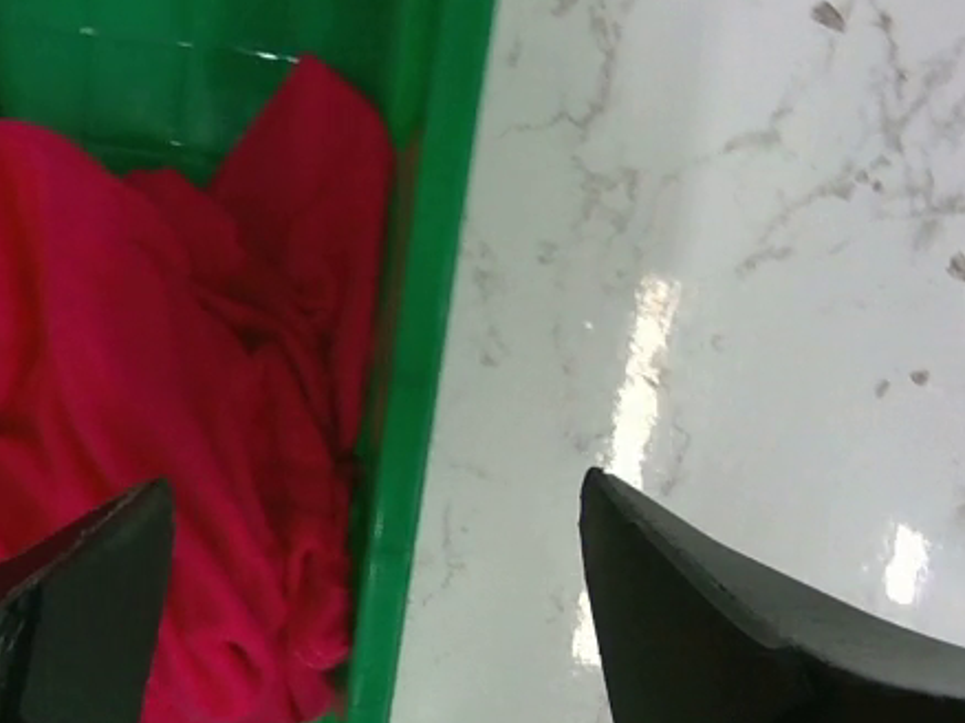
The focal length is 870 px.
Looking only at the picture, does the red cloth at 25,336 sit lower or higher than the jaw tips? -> Higher.
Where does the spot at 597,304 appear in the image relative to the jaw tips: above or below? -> Above.
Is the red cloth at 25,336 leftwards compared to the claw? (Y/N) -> Y.
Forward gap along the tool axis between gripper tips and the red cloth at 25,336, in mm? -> Approx. 56 millimetres.
